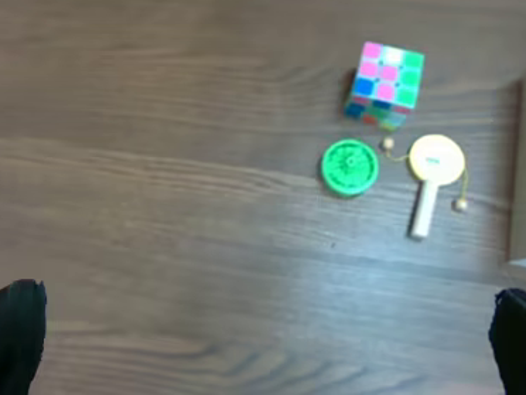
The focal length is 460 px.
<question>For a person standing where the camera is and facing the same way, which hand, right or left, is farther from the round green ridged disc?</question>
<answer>left</answer>
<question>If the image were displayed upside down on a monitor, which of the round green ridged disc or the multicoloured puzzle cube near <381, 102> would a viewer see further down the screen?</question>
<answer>the multicoloured puzzle cube</answer>
